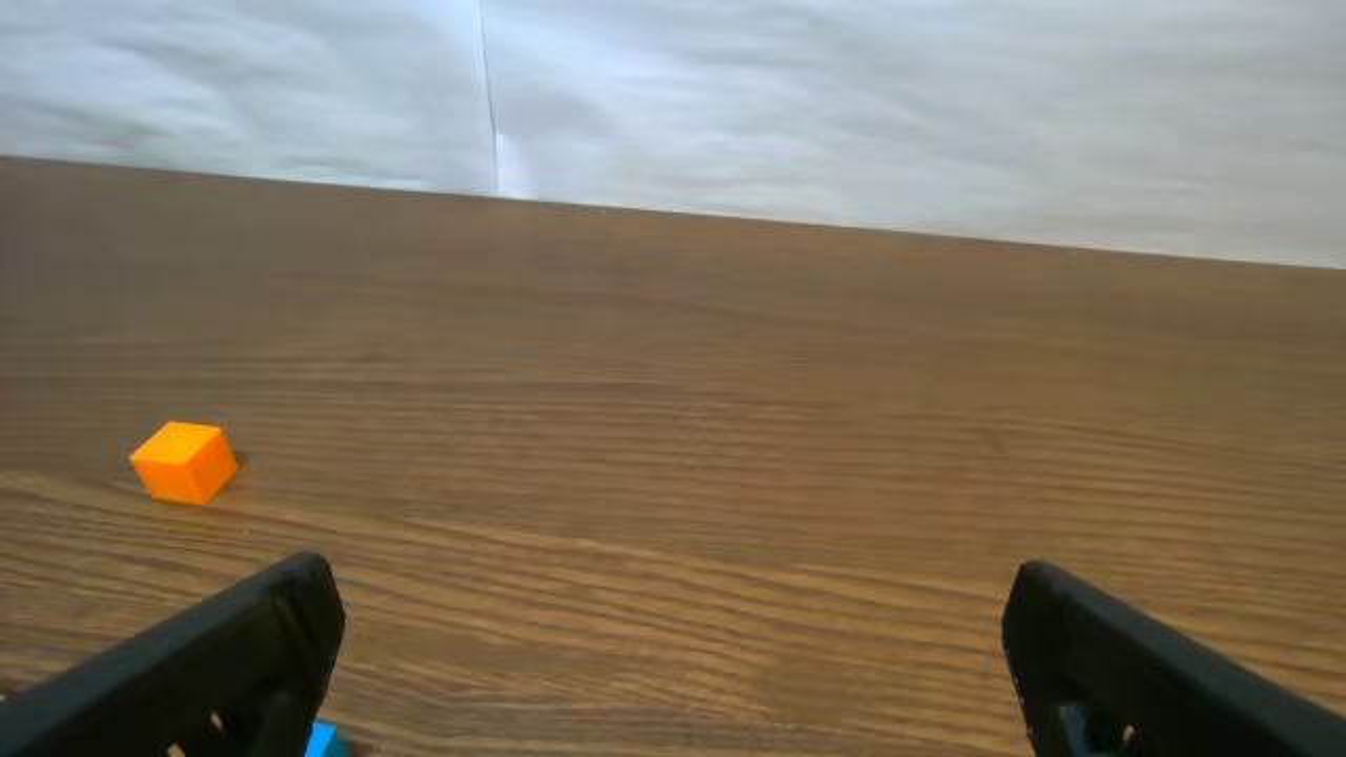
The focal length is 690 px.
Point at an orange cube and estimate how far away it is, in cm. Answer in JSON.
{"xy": [184, 461], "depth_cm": 30.6}
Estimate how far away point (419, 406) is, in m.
0.383
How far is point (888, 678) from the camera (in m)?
0.257
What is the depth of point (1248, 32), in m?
0.485
